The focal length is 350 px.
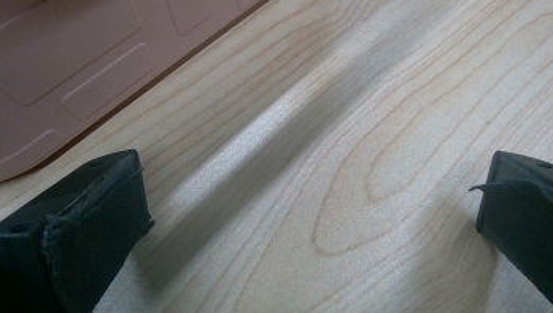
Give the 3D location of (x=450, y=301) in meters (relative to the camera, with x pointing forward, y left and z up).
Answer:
(0.086, -0.045, -0.037)

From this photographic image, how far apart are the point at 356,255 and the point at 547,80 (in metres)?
0.091

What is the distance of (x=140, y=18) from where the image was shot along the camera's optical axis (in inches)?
3.63

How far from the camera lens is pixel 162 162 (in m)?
0.104

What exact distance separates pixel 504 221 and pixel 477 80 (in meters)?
0.058

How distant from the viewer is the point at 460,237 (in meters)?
0.093

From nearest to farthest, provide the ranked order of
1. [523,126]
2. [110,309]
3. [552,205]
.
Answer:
[552,205], [110,309], [523,126]

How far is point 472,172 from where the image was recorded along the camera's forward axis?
0.330 ft

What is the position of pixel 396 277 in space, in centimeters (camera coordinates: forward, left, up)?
(8.8, -3.2, -3.2)

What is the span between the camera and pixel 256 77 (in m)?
0.117

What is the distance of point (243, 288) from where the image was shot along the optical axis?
88 mm

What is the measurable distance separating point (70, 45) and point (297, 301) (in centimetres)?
8.3

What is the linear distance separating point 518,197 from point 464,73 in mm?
59

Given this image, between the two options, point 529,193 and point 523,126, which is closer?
point 529,193

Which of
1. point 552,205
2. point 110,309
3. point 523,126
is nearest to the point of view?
point 552,205

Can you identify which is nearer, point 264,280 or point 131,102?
point 264,280

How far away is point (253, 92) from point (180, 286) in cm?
6.2

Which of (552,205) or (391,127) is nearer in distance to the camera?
(552,205)

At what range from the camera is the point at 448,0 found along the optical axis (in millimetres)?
130

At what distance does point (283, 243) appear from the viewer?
9.3cm

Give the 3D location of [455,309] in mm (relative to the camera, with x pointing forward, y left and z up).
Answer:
(85, -46, -39)

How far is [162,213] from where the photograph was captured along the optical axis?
9.7 centimetres

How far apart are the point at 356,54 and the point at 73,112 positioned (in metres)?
0.090
